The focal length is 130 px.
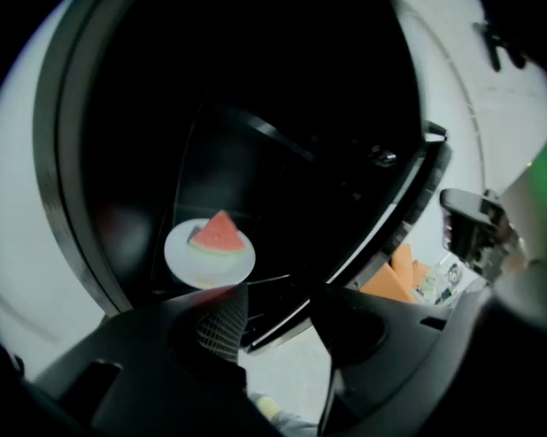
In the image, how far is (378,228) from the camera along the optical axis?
21.5cm

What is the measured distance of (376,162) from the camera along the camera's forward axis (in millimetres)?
196

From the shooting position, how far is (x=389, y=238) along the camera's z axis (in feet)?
0.64

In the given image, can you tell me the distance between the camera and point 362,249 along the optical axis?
23.6cm

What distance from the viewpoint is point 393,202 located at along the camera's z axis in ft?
0.62

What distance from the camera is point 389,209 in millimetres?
197
